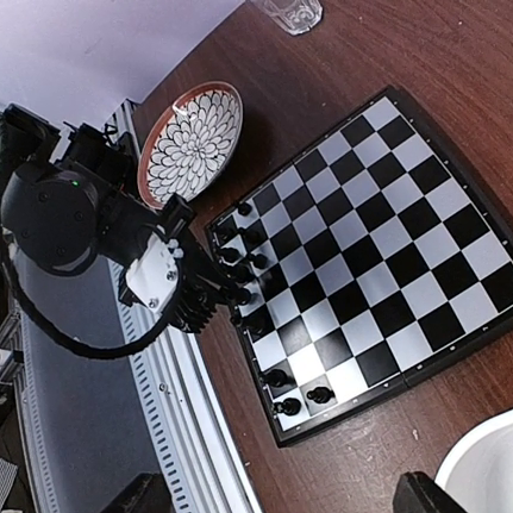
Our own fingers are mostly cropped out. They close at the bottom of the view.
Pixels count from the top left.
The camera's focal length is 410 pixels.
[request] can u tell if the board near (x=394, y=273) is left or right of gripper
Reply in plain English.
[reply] Right, I think.
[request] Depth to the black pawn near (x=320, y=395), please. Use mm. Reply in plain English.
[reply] Approximately 351 millimeters.
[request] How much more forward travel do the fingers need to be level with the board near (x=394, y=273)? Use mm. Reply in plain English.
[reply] 258 millimeters along the approach axis.
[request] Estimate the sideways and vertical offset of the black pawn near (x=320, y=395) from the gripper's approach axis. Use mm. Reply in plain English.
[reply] Move the gripper 38 millimeters to the right and 146 millimeters down.
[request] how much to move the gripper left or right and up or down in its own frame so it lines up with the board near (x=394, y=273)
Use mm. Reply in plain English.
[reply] The sideways and vertical offset from the gripper's axis to the board near (x=394, y=273) is 102 millimeters to the right and 44 millimeters down.
